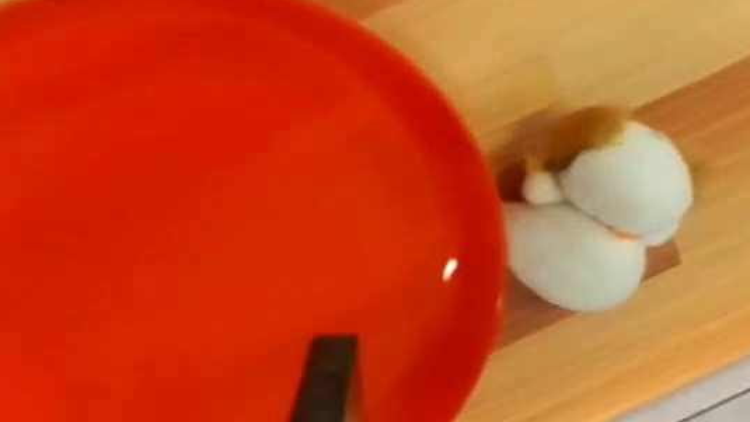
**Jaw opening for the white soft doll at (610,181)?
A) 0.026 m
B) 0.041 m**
B

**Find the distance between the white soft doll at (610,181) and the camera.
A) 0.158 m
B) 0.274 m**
B

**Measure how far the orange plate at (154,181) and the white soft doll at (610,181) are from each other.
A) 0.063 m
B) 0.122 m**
B

